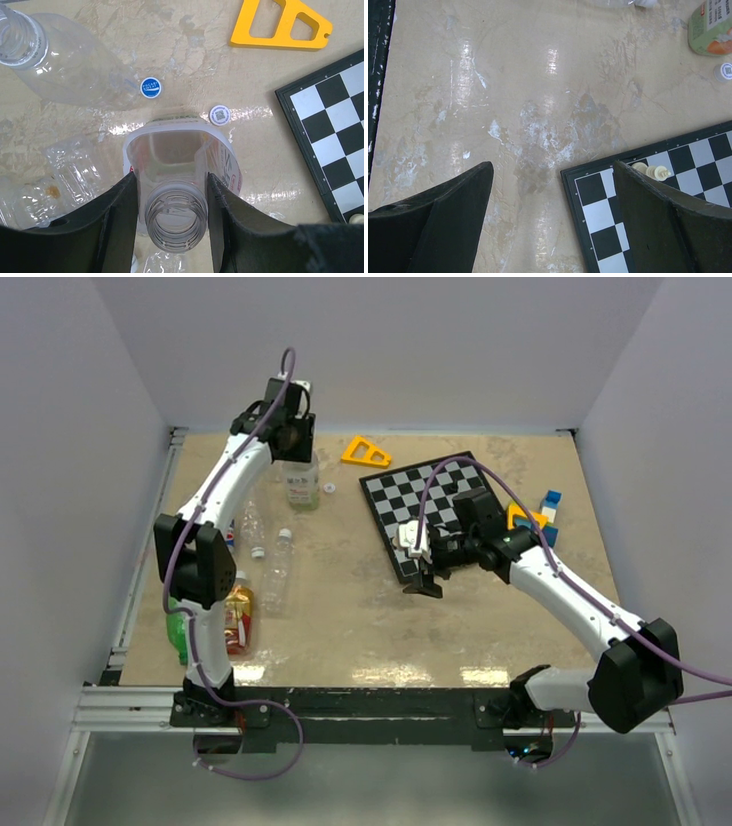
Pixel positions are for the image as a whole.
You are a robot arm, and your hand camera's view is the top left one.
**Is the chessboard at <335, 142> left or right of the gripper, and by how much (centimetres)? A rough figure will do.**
Close to 21 cm to the right.

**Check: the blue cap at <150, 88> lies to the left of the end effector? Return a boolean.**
True

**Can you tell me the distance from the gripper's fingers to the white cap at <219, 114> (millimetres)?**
Distance is 177 mm.

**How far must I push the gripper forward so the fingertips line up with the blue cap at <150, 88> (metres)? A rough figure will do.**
About 0.17 m.

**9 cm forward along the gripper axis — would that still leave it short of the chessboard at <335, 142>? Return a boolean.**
True

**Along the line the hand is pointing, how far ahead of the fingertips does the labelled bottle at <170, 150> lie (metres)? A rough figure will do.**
I'd say 0.02 m.

